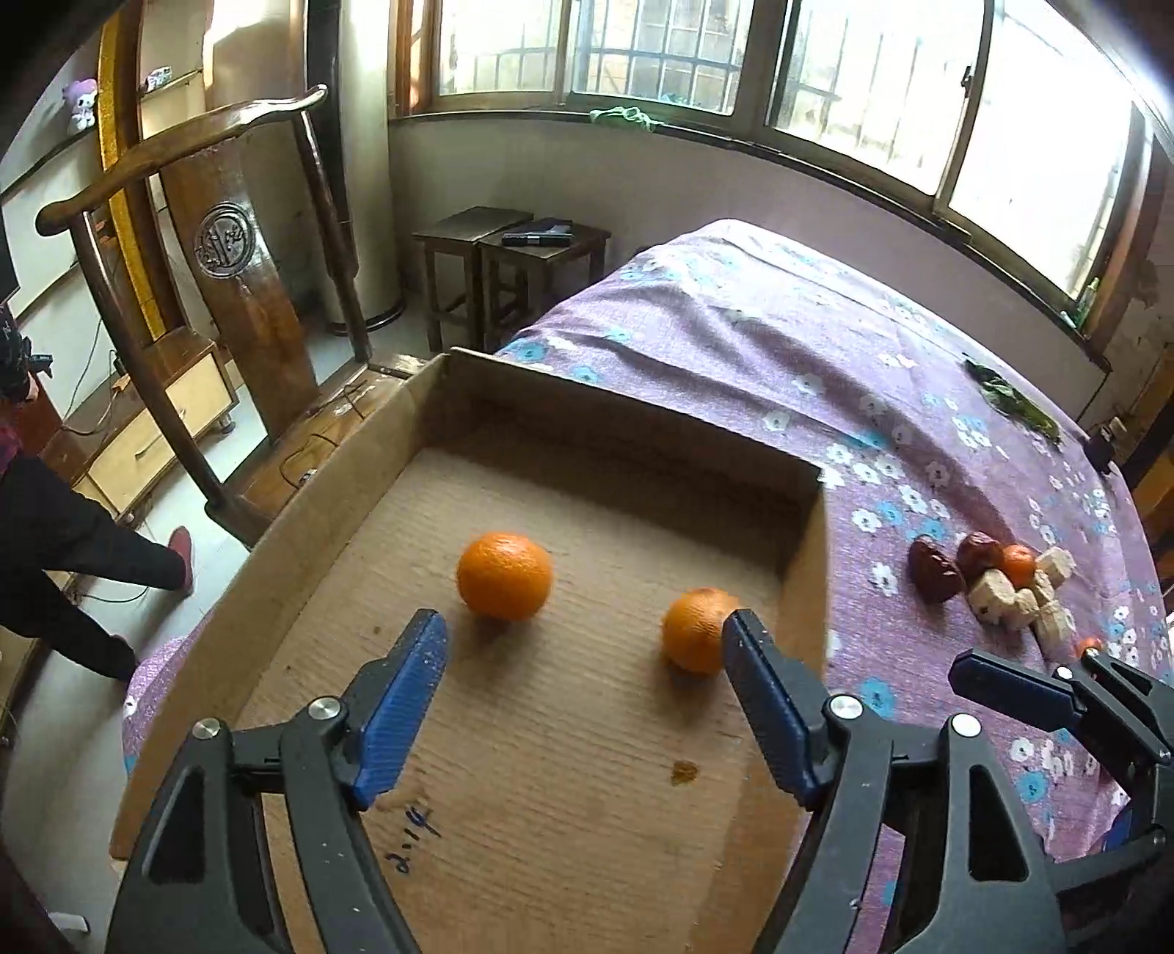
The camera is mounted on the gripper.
| the cardboard box depth from viewpoint (inches) | 5.9 |
| width of the small orange at x=503, y=571 in scene (inches) | 1.4 |
| estimated depth of the small orange at x=503, y=571 (inches) | 6.0 |
| est. distance the small orange at x=503, y=571 to the cardboard box at x=560, y=723 (inches) | 2.4 |
